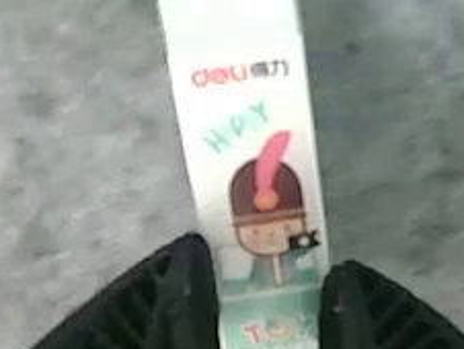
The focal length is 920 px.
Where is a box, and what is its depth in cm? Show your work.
Location: (235, 109)
Edges: (191, 184), (317, 165)
Size in pixels = √((317 - 191)² + (184 - 165)²) = 127 px
Physical size ≈ 1.6 cm
Depth = focal length · physical size / size in pixels = 920 · 1.6 / 127 = 11.6 cm
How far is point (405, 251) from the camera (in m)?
0.137
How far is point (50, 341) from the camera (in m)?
0.105
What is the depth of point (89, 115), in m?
0.129
